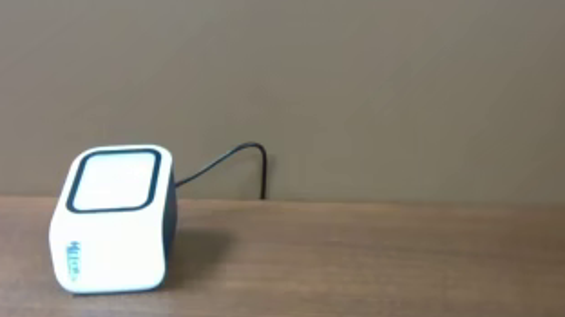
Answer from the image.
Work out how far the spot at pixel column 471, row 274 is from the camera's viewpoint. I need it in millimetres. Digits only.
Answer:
479
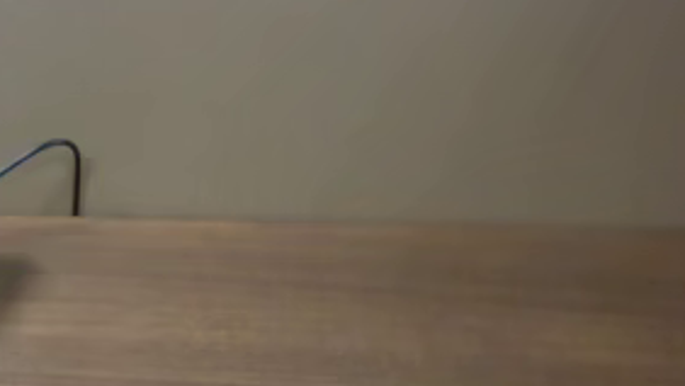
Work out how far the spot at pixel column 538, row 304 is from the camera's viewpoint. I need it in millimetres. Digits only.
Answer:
542
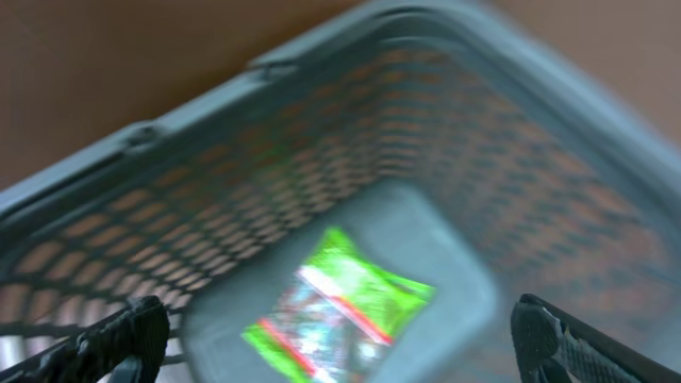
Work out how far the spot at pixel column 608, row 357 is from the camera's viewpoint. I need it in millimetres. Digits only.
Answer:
63
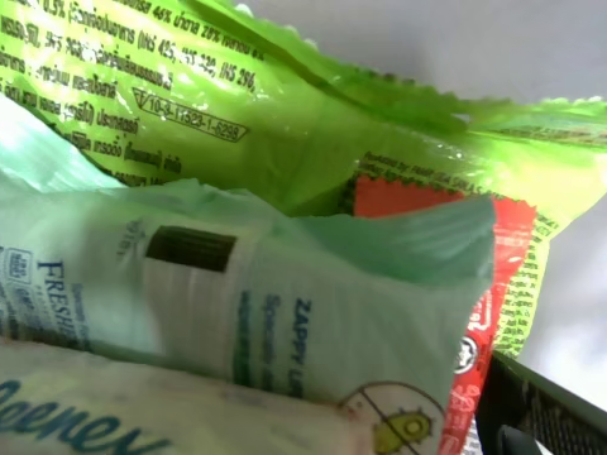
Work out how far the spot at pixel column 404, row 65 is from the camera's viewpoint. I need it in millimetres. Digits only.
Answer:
99
